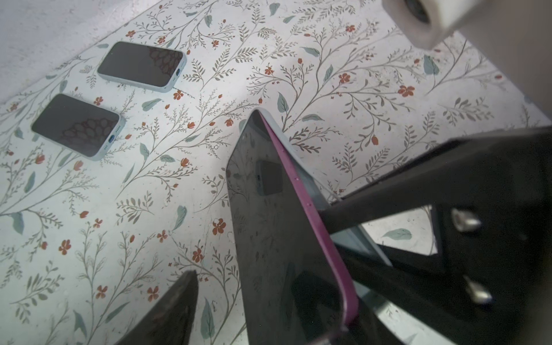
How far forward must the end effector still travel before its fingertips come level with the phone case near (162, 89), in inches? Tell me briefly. The phone case near (162, 89): 10.3 inches.
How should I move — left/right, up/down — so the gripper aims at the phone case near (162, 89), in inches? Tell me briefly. 5.8 inches left and 2.3 inches up, then it's aligned.
